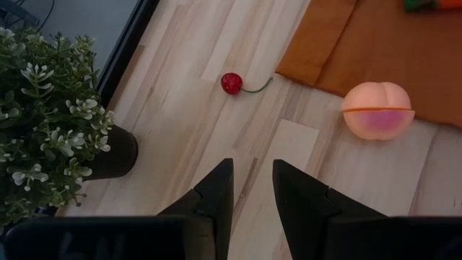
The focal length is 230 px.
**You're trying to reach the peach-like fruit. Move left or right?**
Right.

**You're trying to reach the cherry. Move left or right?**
Left.

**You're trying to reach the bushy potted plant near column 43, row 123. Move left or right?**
Left.

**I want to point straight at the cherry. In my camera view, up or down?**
Up.

